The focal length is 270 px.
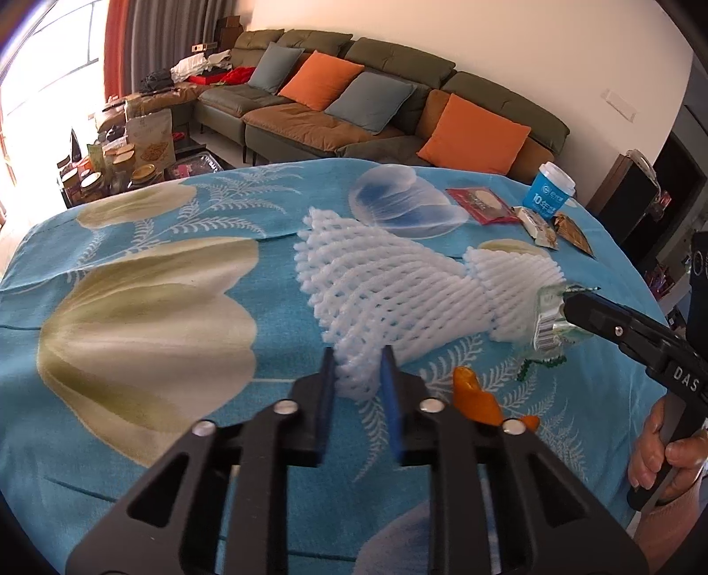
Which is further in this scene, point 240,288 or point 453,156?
point 453,156

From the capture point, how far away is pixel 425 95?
116.0 cm

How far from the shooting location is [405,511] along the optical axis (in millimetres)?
96

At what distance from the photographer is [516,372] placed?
158 millimetres

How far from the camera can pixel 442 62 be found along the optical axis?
1.077 meters

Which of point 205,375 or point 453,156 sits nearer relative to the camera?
point 205,375

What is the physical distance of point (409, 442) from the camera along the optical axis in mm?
61

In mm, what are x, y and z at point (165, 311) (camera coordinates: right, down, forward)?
(-110, 15, 125)

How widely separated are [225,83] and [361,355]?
2.427 metres

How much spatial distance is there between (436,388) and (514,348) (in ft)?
0.241

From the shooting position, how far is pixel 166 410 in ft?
0.319

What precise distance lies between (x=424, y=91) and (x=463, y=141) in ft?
1.294

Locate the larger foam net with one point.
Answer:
(376, 288)

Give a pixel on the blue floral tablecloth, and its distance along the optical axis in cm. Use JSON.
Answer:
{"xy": [155, 221], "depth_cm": 16.1}

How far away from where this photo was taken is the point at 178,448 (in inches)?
1.93

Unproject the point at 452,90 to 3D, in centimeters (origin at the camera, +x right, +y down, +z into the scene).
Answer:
(48.3, -101.8, 110.3)

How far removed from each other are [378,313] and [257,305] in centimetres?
6.8

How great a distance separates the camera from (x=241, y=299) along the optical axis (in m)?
0.147

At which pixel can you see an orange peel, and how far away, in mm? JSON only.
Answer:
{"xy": [476, 398], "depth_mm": 119}

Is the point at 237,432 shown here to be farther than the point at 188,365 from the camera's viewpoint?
No
